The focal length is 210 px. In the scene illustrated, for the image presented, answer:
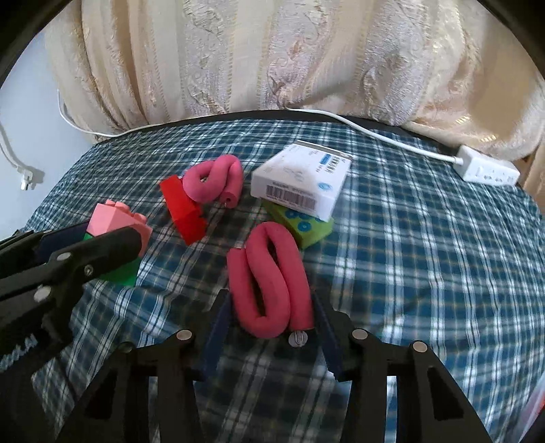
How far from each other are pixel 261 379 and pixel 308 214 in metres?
0.110

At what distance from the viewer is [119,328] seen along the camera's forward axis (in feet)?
0.386

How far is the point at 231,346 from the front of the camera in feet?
0.368

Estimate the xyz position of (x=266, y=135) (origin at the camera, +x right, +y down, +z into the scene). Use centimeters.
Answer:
(-1.1, -14.9, 27.4)

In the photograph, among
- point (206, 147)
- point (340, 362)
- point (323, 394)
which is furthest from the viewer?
point (206, 147)

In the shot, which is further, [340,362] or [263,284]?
[263,284]

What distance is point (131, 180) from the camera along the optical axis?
246 millimetres

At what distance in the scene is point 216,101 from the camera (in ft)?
1.122

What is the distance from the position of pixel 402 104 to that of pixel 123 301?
0.393 metres

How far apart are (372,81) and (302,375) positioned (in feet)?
1.104

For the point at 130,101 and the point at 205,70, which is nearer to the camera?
the point at 205,70

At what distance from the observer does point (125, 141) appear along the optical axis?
1.213 feet

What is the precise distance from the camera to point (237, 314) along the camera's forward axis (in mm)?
109

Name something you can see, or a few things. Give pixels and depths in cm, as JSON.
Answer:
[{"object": "folded pink foam roller", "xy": [269, 276], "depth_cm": 11.3}]

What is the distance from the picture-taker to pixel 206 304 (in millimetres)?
130

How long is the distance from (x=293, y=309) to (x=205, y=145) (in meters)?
0.265

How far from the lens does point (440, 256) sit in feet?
0.441

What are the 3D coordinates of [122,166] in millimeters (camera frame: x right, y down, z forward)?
(-266, -128, 283)
